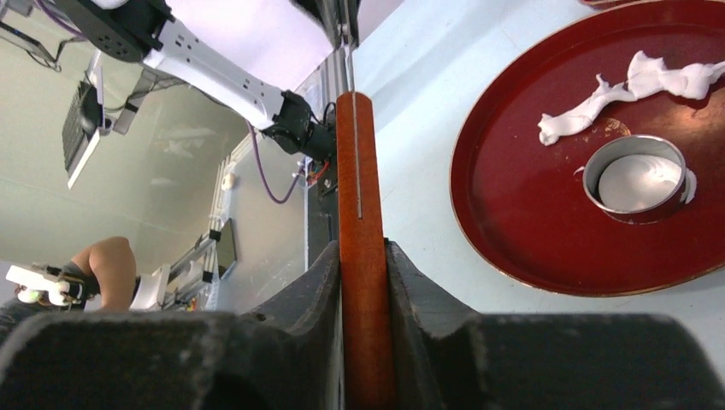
Tell me the distance between the camera and the ragged white strip at 686,81. -> Maybe 31.7 centimeters.
how far is the hand from the round red tray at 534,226 at the finger tips -> It's 29.0 centimeters.
Side offset from my fingertips to the ragged white strip at 686,81? -> Just about 27.9 centimeters to the right.
